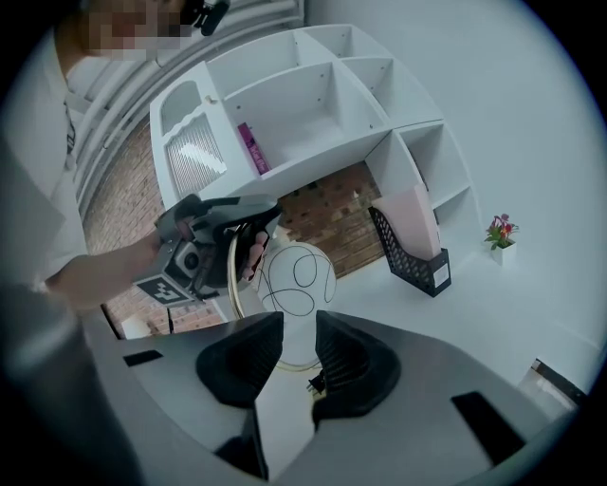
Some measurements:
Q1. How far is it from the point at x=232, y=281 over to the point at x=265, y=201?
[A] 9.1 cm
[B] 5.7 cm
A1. [A] 9.1 cm

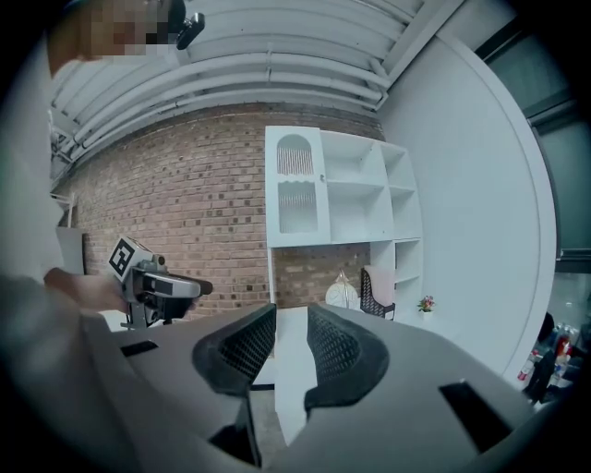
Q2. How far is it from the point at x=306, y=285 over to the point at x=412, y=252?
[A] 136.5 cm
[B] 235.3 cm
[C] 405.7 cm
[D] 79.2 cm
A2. [D] 79.2 cm

